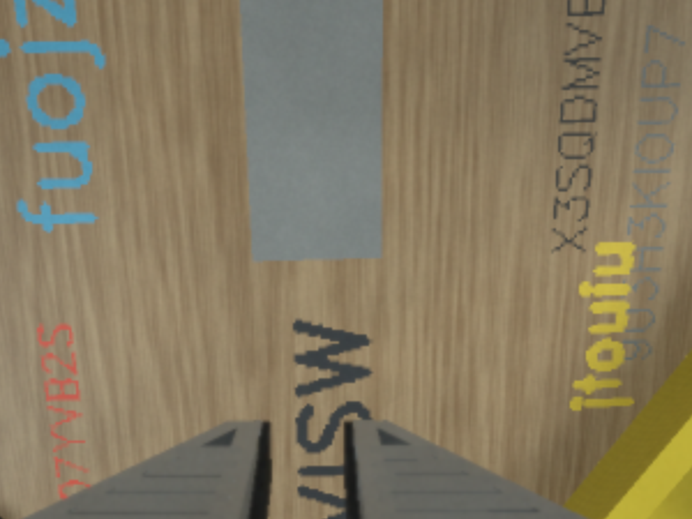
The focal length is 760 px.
What distance is point (543, 314) from the camera at? Report lengths in mm.
Answer: approximately 167 millimeters
What's the length of the vector from point (672, 480) to point (296, 397)? Report lengths in mm.
Answer: approximately 82 millimeters
Tell me how far into the scene point (672, 480) sits, measured from the camera. Report lengths in mm.
Answer: approximately 165 millimeters
i need the depth for point (296, 397)
Report lengths in mm.
Answer: approximately 169 millimeters
Please tell me the depth of point (169, 354) as seen from the camera. Report lengths in mm.
Answer: approximately 164 millimeters
What's the z-distance of point (591, 95) from the camera? Report lengths in mm.
Answer: approximately 154 millimeters
Compute the depth of point (374, 243) in camera coordinates. Report lengths in mm.
Answer: approximately 160 millimeters
How far off is point (374, 243) from point (543, 314)? Report lengths in mm.
Answer: approximately 41 millimeters
